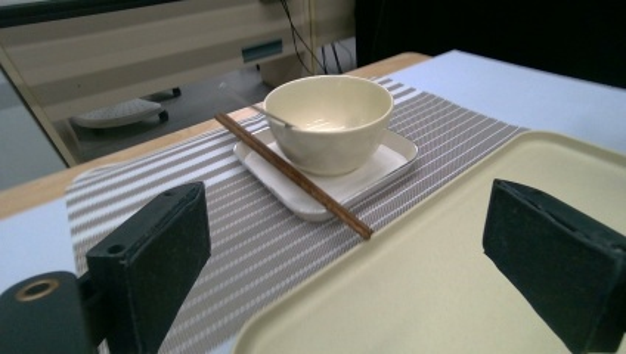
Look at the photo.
What distance separates the surface at (266, 241) from the camera in centimeters? Answer in JSON. -> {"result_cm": 25.4}
What distance separates the surface at (167, 34) from the camera in centimeters? Answer in JSON. -> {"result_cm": 120.2}
What distance separates the surface at (118, 59) from the camera in centimeters? Answer in JSON. -> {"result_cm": 115.0}
What distance separates the surface at (453, 84) from the camera in centimeters? Answer in JSON. -> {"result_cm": 47.9}
